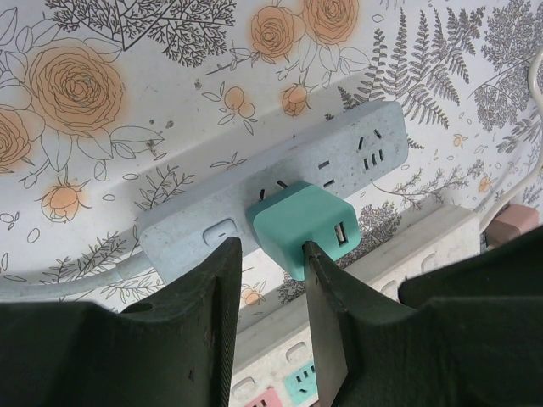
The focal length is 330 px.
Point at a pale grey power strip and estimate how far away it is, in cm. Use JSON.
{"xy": [348, 152], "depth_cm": 19.8}
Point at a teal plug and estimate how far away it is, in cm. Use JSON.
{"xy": [302, 214], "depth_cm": 15.6}
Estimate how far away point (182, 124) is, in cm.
18.0
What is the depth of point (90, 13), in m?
0.149
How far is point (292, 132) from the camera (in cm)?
21.0
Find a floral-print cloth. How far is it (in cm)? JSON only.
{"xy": [132, 99], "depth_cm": 16.6}
